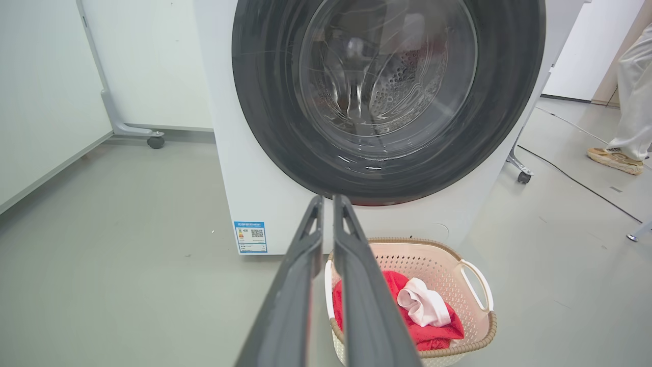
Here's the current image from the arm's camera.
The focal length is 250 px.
excess range of the spot at (238, 209) relative to the spot at (355, 128): 3.8 in.
proximity winner the spot at (163, 106) vs the spot at (371, 126): The spot at (371, 126).
depth at the spot at (91, 282): 18.2 in.
the spot at (287, 189) → the spot at (102, 352) length: 16.2 in.
camera range to the spot at (102, 352): 14.7 in.
camera depth of the spot at (287, 189): 20.9 in.
